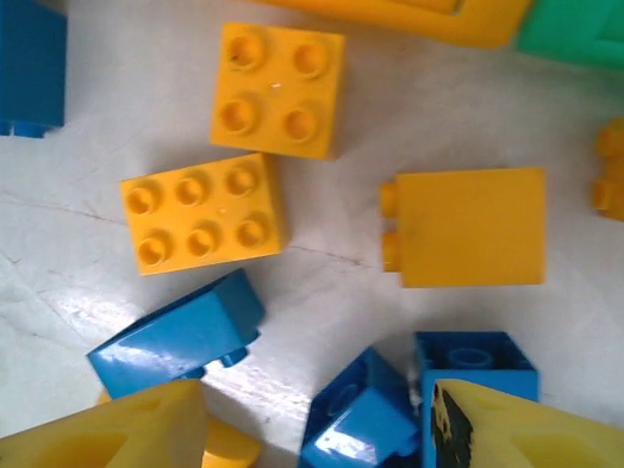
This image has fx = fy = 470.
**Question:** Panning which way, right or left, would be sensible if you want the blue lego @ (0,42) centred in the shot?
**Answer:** Left

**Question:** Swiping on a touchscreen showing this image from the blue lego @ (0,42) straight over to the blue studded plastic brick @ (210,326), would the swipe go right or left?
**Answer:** Right

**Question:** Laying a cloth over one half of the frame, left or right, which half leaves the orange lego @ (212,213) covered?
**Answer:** Left

